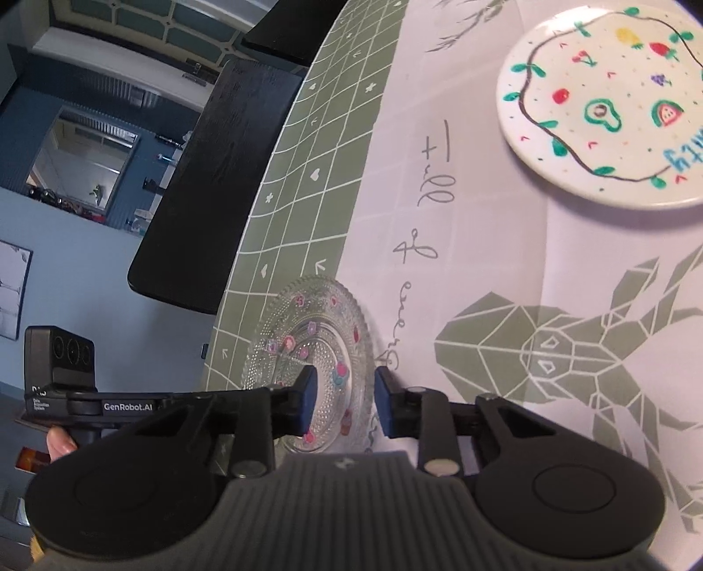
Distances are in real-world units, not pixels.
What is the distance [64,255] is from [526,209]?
1728 mm

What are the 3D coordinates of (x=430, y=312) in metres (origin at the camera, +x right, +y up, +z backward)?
(0.042, -0.008, -0.158)

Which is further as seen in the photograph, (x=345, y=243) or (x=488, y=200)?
(x=345, y=243)

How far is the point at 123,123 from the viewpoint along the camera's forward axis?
166.6 cm

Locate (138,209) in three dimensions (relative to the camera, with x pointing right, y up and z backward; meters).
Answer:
(-1.353, 0.567, -1.786)

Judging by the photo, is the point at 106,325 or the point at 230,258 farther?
the point at 106,325

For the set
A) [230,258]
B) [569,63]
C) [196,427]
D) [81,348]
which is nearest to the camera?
[196,427]

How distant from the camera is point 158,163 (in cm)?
185.3

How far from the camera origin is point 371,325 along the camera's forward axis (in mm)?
187

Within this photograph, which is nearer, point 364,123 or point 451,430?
point 451,430

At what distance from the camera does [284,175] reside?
35.8cm

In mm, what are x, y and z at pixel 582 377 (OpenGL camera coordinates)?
(85, -29, -93)

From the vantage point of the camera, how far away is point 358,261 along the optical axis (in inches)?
8.34

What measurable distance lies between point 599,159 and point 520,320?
7.8cm

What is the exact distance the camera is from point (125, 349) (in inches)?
52.48

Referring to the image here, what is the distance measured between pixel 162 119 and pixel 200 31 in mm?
760

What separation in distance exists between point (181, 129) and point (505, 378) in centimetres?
226.2

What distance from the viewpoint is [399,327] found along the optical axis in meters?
0.170

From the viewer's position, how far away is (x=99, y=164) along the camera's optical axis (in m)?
2.425

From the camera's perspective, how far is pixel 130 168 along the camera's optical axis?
173.0 cm

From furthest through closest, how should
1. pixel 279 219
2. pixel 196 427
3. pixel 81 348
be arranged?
pixel 279 219 > pixel 81 348 > pixel 196 427

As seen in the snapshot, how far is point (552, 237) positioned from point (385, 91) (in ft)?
0.698

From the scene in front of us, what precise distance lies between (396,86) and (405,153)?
0.294 ft
